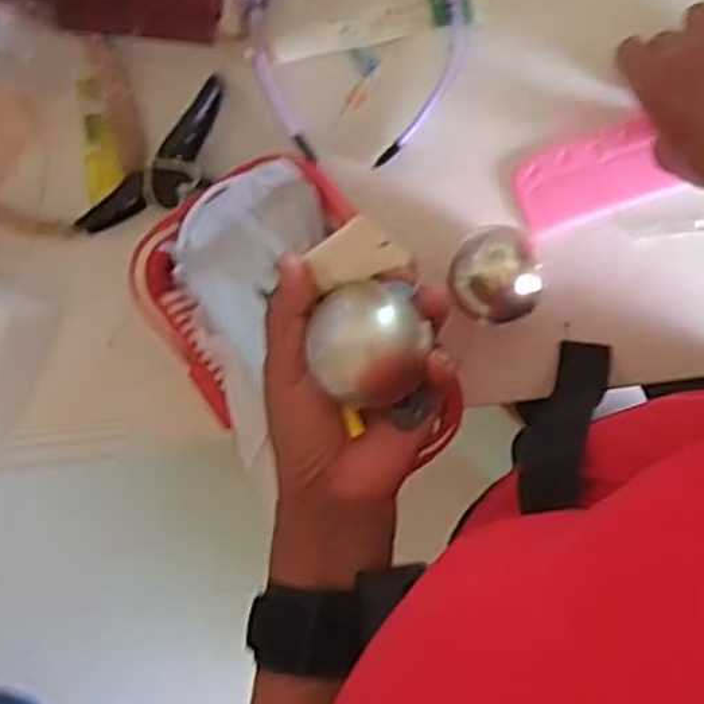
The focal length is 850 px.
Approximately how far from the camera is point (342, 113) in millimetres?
528

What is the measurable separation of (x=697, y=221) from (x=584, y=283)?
3.10 inches

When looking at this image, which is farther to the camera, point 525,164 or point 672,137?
point 525,164

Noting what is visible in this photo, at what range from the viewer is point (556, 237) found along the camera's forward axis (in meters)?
0.505

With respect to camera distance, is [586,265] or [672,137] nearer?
[672,137]

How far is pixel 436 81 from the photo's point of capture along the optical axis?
505mm

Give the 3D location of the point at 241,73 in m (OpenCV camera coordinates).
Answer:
(-0.063, -0.171, 0.522)

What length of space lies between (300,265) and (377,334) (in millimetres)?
46

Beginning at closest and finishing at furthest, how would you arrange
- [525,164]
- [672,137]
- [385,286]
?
[385,286] → [672,137] → [525,164]

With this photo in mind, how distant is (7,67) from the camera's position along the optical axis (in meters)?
0.533

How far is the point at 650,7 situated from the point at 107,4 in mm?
317

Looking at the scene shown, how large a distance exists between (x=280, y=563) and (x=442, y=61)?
11.84 inches

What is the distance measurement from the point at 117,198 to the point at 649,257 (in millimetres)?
323

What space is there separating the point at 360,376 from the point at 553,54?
0.256 meters

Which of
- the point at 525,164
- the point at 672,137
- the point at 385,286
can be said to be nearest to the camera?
the point at 385,286

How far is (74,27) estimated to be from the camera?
504mm

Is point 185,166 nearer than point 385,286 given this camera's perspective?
No

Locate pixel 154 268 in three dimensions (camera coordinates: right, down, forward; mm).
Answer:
(-108, -50, 512)

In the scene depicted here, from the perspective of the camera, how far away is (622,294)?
1.657 feet

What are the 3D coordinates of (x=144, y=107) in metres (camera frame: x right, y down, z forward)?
(-0.125, -0.156, 0.552)

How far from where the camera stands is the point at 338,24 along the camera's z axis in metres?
0.503

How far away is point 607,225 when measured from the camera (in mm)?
499

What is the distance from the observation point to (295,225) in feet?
1.657
